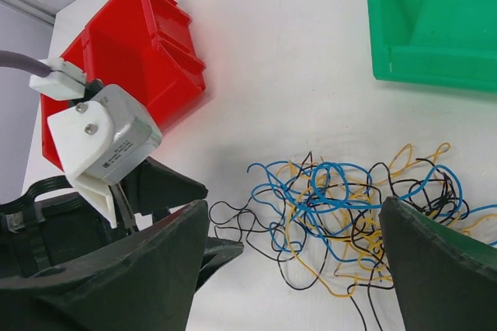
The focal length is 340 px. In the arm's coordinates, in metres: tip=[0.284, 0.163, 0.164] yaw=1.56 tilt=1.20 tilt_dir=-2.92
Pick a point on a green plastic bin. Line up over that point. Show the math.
Green plastic bin: at (469, 31)
Spot straight below the gripper: (390, 226)
Gap right in the image ≈ 0.076 m
Gap up in the image ≈ 0.153 m
Image right, in the arm's axes = (cos(yaw), sin(yaw)) = (cos(1.56), sin(1.56)) = (0.011, 1.000)
Image up, in the arm's axes = (-sin(yaw), cos(yaw)) = (-1.000, 0.011)
Move = gap right × image right + gap up × image up = 0.076 × (0.011, 1.000) + 0.153 × (-1.000, 0.011) = (-0.152, 0.078) m
New position = tip + move = (0.284, 0.163) + (-0.152, 0.078) = (0.132, 0.241) m
Distance to move = √((-0.152)² + 0.078²) = 0.171 m
Lined up already (within 0.02 m)? 0.171 ≥ 0.02, so no
